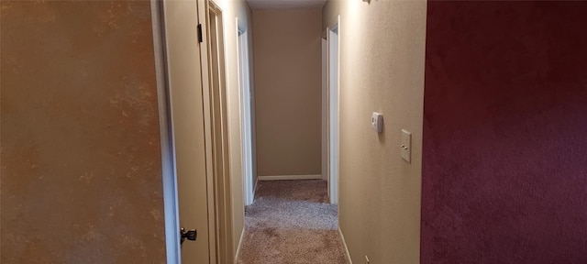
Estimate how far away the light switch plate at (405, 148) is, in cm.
142.3
